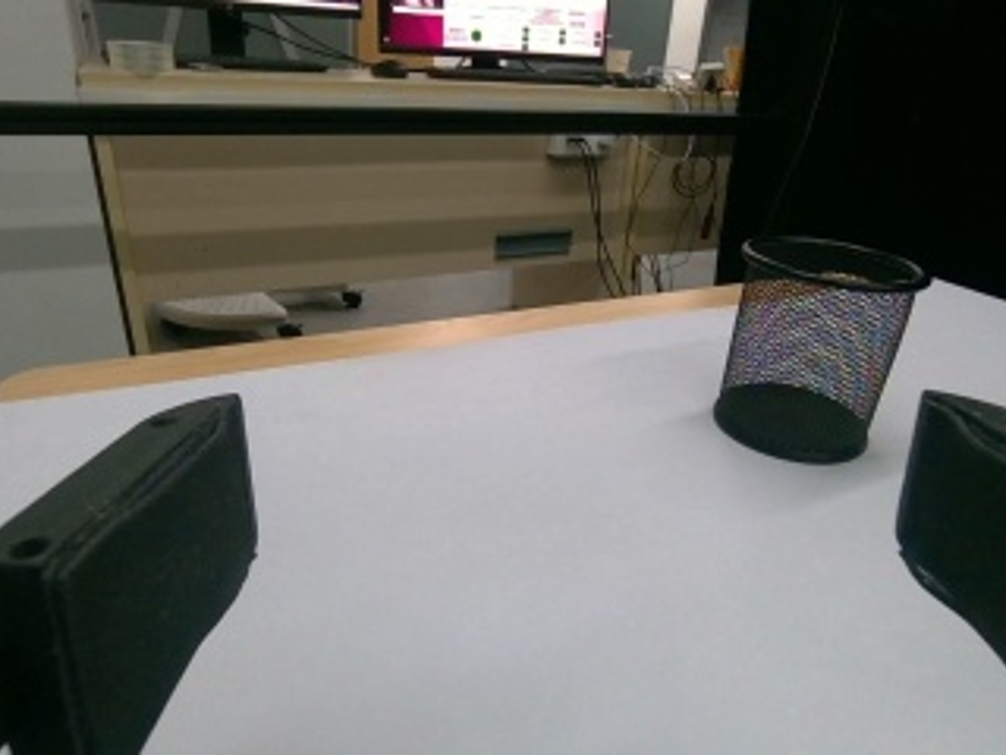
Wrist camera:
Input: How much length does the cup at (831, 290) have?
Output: 12.6 cm.
